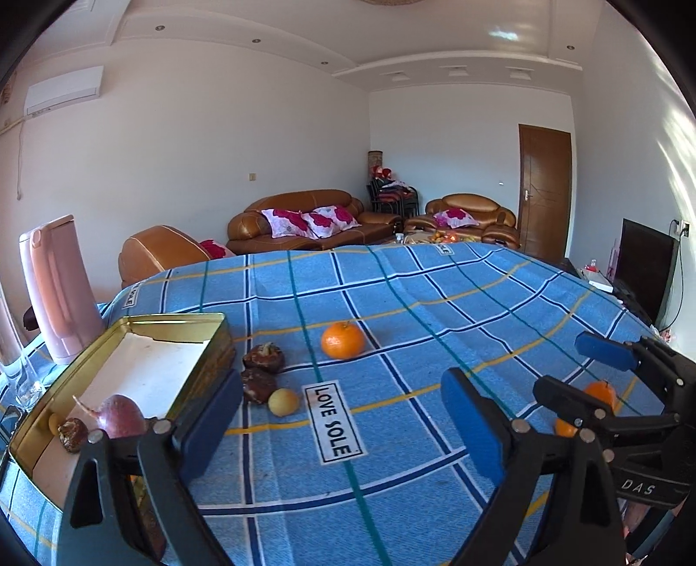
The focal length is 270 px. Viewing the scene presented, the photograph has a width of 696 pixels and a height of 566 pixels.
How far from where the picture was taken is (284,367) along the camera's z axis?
283 mm

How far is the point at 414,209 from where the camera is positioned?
13.184ft

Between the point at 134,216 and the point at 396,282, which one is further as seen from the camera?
the point at 134,216

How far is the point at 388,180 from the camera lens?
153.34 inches

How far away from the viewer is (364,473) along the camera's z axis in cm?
16.5

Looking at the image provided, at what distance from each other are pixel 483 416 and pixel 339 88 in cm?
462.3

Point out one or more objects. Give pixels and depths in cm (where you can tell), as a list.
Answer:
- small dark wrinkled fruit (72, 433)
- pink kettle (59, 288)
- leafy tangerine (342, 341): 28.6 cm
- purple passion fruit (122, 420)
- gold tin tray (218, 344): 26.1 cm
- small pale yellow fruit (284, 402): 21.7 cm

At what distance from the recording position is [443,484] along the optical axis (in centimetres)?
14.7

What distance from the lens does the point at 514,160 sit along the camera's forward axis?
116.80 inches

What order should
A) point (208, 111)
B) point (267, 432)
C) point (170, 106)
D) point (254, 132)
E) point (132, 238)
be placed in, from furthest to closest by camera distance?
point (254, 132) > point (208, 111) > point (170, 106) > point (132, 238) > point (267, 432)

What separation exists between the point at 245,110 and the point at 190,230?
4.898 feet

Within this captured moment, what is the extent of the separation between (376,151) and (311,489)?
4.916 m

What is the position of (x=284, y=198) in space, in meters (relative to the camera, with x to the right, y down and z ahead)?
(-0.638, -1.126, 2.837)

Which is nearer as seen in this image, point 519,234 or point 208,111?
point 208,111

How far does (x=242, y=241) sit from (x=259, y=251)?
33.4cm

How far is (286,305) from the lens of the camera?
1.300ft

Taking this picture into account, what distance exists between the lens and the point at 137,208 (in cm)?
175.8

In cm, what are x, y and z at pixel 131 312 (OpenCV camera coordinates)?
(-36.2, 2.6, 35.6)
